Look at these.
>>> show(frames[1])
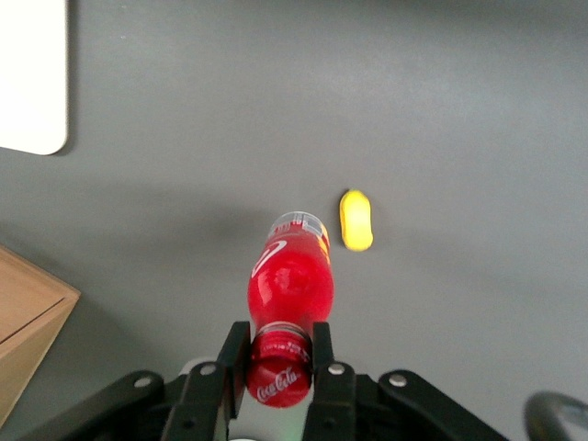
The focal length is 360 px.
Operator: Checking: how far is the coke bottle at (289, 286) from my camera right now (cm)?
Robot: 18.3
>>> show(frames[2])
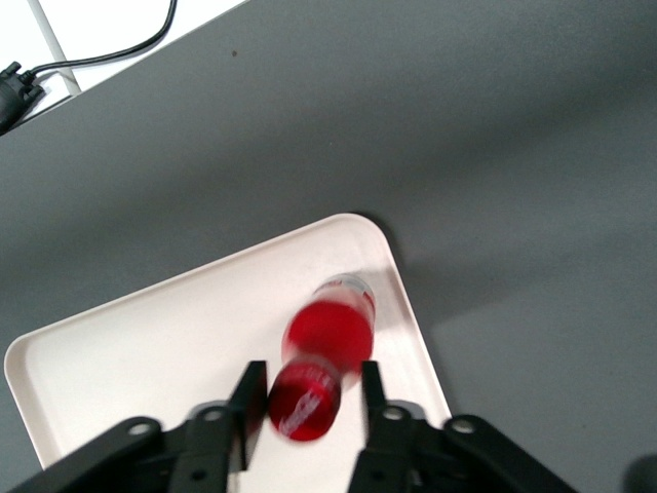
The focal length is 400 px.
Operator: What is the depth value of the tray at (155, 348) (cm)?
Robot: 35.1
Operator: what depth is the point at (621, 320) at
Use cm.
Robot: 29.7
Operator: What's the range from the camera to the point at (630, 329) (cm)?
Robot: 29.7
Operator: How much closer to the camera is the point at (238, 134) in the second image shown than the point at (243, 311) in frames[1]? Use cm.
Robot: 24.1
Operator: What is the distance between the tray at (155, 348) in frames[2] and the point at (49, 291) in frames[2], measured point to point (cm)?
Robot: 11.4
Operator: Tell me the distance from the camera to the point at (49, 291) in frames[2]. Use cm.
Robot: 36.0
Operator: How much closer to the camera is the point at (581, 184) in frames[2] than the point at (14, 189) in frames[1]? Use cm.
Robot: 22.0
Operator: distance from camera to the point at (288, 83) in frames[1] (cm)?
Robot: 46.7
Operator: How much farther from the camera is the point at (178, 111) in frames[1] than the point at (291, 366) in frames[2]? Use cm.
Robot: 33.0
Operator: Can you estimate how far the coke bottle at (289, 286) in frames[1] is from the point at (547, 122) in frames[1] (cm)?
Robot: 48.4
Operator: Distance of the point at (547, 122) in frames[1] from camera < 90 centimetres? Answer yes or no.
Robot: yes
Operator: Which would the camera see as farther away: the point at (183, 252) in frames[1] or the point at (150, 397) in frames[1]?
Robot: point at (183, 252) in frames[1]
